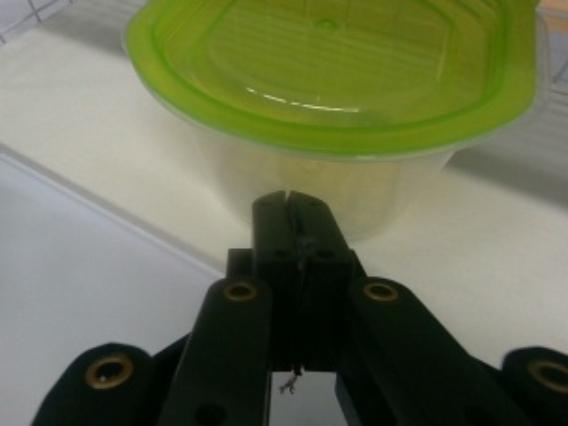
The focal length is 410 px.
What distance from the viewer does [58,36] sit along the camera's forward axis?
21.5 cm

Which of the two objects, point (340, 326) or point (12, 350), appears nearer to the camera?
point (340, 326)

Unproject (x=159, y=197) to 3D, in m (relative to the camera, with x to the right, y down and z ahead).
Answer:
(-0.048, -0.006, 0.152)

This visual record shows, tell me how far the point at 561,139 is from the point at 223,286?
166 millimetres

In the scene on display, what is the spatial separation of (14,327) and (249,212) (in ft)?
0.299

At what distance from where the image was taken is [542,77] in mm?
199

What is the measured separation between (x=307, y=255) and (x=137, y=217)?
0.091m

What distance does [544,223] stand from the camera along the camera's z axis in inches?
5.89

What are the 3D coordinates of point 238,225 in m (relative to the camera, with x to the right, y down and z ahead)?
(-0.017, 0.004, 0.145)

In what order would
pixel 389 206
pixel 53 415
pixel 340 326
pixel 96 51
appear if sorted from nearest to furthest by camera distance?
pixel 53 415 < pixel 340 326 < pixel 389 206 < pixel 96 51

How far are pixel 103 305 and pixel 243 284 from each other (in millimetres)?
88

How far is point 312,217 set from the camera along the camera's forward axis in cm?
9.2

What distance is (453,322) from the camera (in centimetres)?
12.7

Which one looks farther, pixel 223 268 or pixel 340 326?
pixel 223 268

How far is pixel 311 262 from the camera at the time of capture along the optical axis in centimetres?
7.8

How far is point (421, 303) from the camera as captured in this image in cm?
7.3

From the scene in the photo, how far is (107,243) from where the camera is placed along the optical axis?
154 mm
